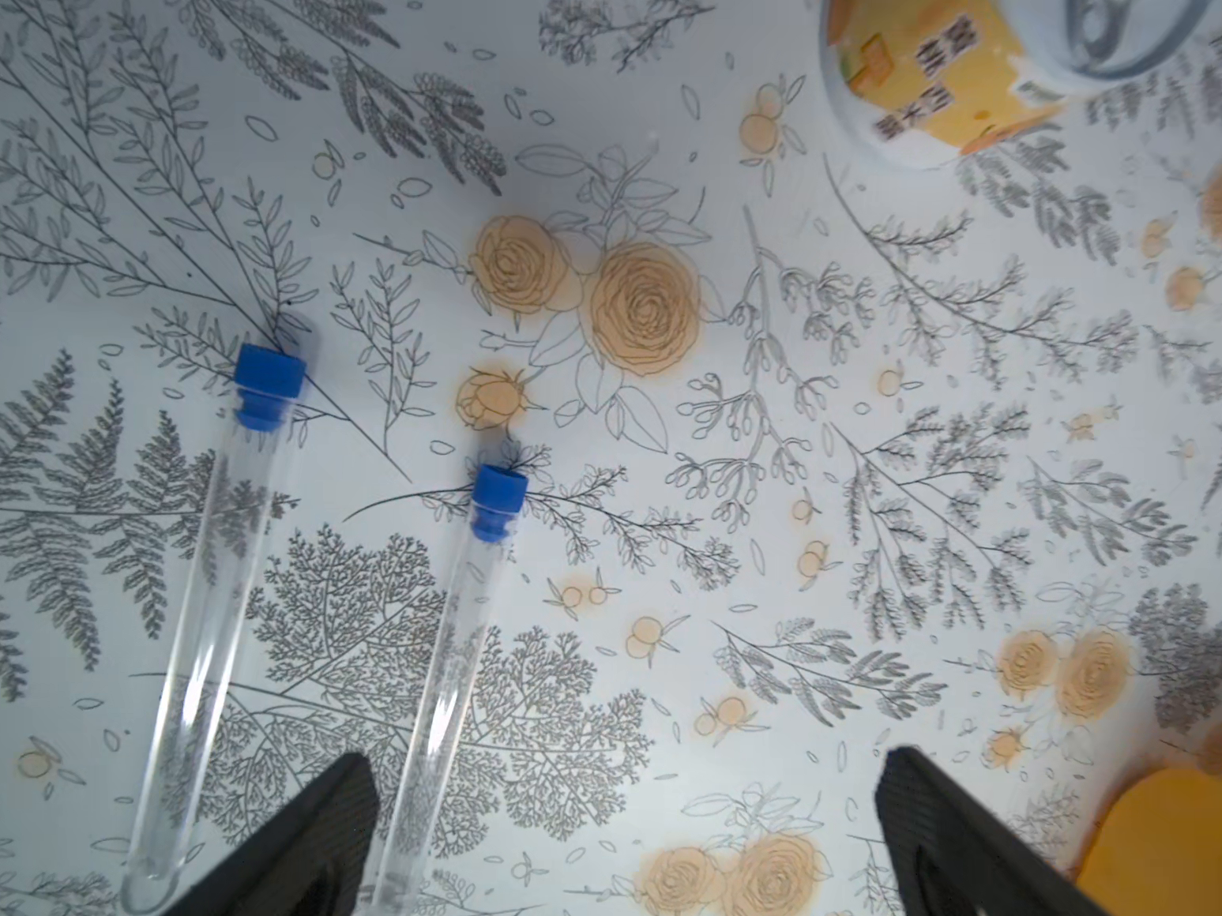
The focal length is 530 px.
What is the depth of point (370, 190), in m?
0.150
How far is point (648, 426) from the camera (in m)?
0.179
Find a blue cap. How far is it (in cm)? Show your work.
Location: (268, 373)
Endpoints: (253, 430), (275, 351)
Span in pixels = √((275 - 253)² + (430 - 351)²) = 82 px
Real span ≈ 2.0 cm
Distance from the camera = focal length × real span / span in pixels = 530 × 2.0 / 82 = 12.9 cm
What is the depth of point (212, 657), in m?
0.156
